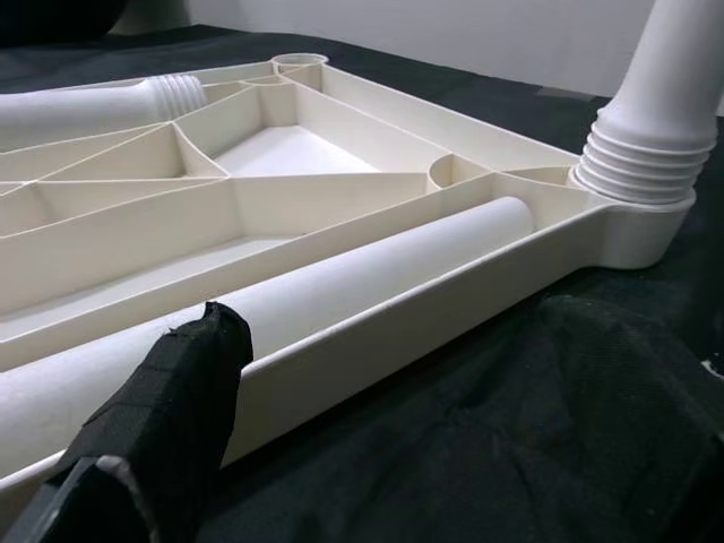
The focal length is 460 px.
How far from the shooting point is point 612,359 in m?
0.08

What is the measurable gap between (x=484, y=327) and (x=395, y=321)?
5.6cm

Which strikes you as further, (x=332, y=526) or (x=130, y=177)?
(x=130, y=177)

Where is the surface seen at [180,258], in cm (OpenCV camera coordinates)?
(-8.8, -0.5, 21.4)

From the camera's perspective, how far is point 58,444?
0.11 m

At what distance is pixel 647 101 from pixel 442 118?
5.19 inches

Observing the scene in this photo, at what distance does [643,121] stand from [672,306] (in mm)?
76

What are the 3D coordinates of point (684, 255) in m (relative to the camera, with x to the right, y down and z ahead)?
(0.148, -0.007, 0.220)

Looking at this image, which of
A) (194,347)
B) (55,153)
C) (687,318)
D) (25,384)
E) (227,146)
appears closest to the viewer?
(194,347)

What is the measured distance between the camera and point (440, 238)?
7.06 inches

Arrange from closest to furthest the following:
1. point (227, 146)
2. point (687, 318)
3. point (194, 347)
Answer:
point (194, 347), point (687, 318), point (227, 146)

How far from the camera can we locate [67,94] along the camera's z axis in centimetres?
28.7

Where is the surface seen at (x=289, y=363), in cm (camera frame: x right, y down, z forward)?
(-2.1, 2.4, 11.9)

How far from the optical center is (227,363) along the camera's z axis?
0.290 ft

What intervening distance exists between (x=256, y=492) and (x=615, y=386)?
9.7 cm

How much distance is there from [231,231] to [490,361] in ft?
0.44

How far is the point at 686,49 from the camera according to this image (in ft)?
0.56

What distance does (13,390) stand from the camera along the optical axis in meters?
0.11

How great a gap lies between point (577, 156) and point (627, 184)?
0.04 meters

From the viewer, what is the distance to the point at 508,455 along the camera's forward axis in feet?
0.45

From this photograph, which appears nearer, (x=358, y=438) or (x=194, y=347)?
(x=194, y=347)

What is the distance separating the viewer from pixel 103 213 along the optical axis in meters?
0.19
